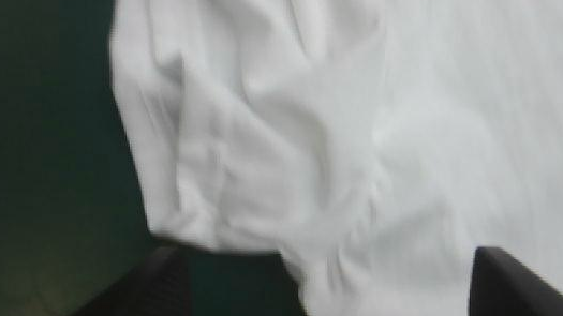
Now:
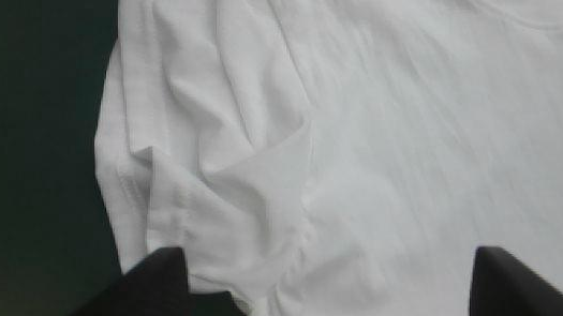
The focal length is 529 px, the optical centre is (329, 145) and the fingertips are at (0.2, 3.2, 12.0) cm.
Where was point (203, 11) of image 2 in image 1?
out of view
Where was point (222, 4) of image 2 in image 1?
out of view
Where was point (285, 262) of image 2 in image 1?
[350, 218]
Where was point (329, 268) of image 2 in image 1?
[405, 228]
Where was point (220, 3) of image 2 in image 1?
out of view
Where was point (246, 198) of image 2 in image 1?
[301, 130]
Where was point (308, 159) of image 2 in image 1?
[382, 79]
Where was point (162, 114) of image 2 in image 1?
[194, 12]
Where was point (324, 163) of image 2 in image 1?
[401, 86]
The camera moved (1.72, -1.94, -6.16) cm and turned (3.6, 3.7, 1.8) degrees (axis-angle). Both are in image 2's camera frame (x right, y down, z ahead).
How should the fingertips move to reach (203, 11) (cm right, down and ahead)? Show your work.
Same point in image 1: out of view, so can't triangulate
Depth ≈ 27.9 cm
Right of the camera = (x − centre x) × depth ÷ focal length = (203 − 329) × 27.9 ÷ 529 = -6.6 cm
Down from the camera = (y − centre y) × depth ÷ focal length = (11 − 145) × 27.9 ÷ 529 = -7.1 cm
From the fingertips = (right, down, depth) − fingertips = (-6.6, -7.1, 27.9) − (0.2, 3.2, 12.0) = (-6.8, -10.3, 15.9) cm
Would closing now pinch that exact spot? no
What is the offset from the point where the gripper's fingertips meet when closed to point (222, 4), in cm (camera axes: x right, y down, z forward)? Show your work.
Same point in image 1: out of view, so can't triangulate
Depth ≈ 27.9 cm
Right of the camera = (x − centre x) × depth ÷ focal length = (222 − 329) × 27.9 ÷ 529 = -5.6 cm
Down from the camera = (y − centre y) × depth ÷ focal length = (4 − 145) × 27.9 ÷ 529 = -7.4 cm
From the fingertips = (right, down, depth) − fingertips = (-5.6, -7.4, 27.9) − (0.2, 3.2, 12.0) = (-5.8, -10.6, 15.9) cm
Would closing now pinch that exact spot? no
